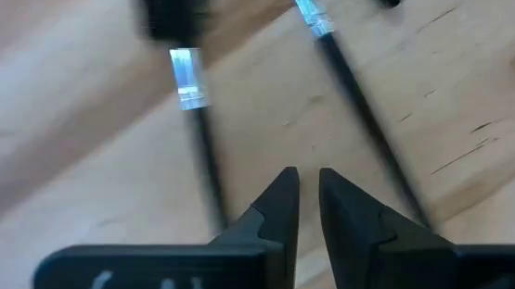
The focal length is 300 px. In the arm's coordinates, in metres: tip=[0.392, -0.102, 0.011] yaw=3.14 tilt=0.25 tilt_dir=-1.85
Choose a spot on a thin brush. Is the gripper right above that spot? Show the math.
Thin brush: pixel (317, 20)
Going straight down, the gripper lands at: (310, 181)
Offset right in the picture ~ 0.001 m
Offset up in the picture ~ 0.057 m
Picture right, in the arm's axes = (cos(yaw), sin(yaw)) = (cos(3.14), sin(3.14)) = (-1.000, 0.002)
Picture up, in the arm's axes = (-sin(yaw), cos(yaw)) = (-0.002, -1.000)
Move = offset right * picture right + offset up * picture up = 0.001 * (-1.000, 0.002) + 0.057 * (-0.002, -1.000) = (-0.001, -0.057) m
Target = tip + move = (0.392, -0.102) + (-0.001, -0.057) = (0.391, -0.159) m
Distance to move = sqrt((-0.001)**2 + (-0.057)**2) = 0.057 m
Lined up (within 0.02 m)? 0.057 >= 0.02, so no
